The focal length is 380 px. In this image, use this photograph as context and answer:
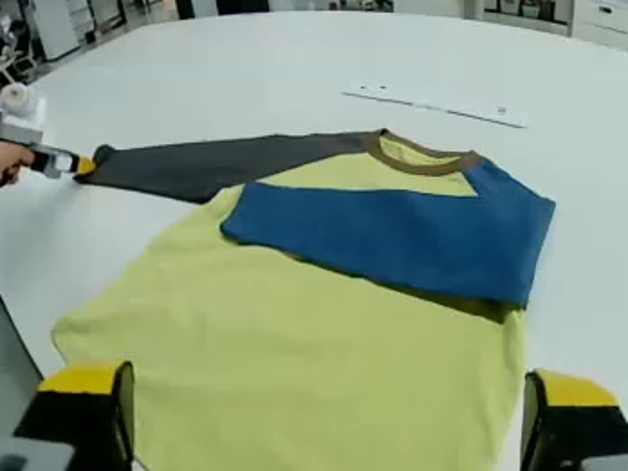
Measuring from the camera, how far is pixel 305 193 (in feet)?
1.299

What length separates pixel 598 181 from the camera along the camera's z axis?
1.155ft

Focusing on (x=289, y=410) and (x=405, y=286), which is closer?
(x=289, y=410)

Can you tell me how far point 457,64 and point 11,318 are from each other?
0.803 metres

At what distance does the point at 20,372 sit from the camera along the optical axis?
280 millimetres

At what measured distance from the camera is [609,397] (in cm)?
7.3

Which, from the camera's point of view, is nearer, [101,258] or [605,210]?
[605,210]

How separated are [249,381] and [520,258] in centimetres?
23.5

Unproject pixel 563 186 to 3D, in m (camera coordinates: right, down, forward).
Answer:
(0.277, -0.047, 0.356)

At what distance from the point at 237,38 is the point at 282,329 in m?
0.950

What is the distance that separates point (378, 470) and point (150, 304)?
23.7cm

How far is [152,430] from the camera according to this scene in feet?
0.779

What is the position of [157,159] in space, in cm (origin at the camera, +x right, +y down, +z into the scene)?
(-22.9, -10.7, 51.8)

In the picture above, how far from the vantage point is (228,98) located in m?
0.647

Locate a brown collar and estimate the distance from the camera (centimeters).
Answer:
(419, 163), 41.4 centimeters

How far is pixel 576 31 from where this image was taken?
5.210 feet

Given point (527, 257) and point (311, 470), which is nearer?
point (311, 470)

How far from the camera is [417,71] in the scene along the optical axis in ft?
2.031
